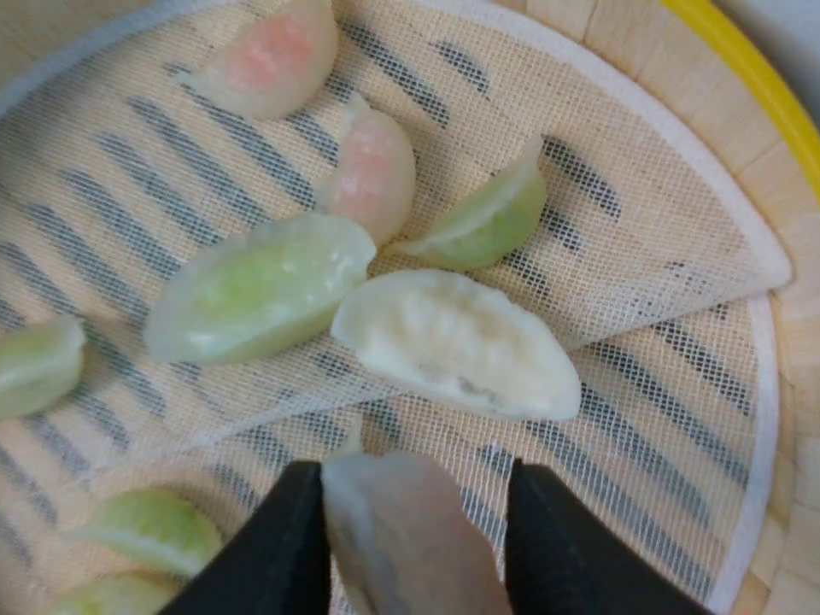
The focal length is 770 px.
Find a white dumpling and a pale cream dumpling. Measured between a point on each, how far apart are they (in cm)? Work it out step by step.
White dumpling: at (433, 330), depth ≈ 19.1 cm
Pale cream dumpling: at (369, 189), depth ≈ 18.6 cm
Gap in the image plane ≈ 3.8 cm
Depth gap = 19.1 - 18.6 = 0.5 cm
Straight-line distance = sqrt(gap in the image plane^2 + depth gap^2) = sqrt(3.8^2 + 0.5^2) = 3.8 cm
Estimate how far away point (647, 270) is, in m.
0.198
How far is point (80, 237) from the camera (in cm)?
20.8
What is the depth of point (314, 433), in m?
0.202
